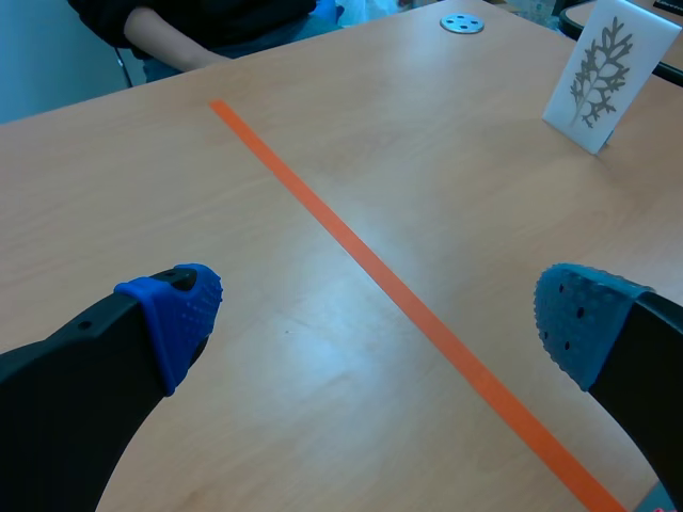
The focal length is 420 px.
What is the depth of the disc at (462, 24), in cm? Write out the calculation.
Actual size: about 7.8 cm
Edges: (440, 24), (483, 24)
Size in pixels = 483 - 440 = 43 px
Distance from the camera = focal length * actual size / size in pixels = 420 * 7.8 / 43 = 76.2 cm
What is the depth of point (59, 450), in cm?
6.7
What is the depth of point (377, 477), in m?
0.277
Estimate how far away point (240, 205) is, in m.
0.434
